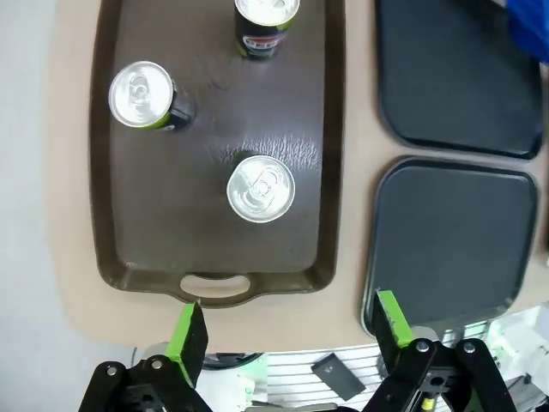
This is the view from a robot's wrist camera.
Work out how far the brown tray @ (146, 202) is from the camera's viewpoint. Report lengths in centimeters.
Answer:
33.9 centimetres
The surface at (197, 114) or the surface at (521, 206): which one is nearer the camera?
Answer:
The surface at (197, 114)
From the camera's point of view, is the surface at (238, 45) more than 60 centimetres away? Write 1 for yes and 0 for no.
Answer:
0
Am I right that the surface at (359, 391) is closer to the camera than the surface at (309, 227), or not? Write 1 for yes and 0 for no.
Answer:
0
